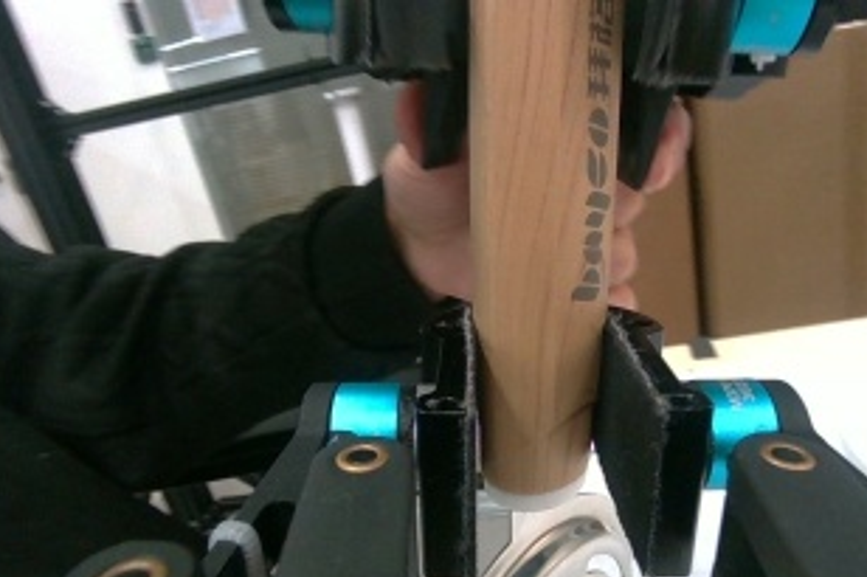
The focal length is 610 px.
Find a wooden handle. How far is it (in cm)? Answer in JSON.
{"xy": [544, 49], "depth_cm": 8.1}
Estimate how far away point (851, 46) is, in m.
1.554
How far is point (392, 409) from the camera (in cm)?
8.1
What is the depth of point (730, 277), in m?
1.747
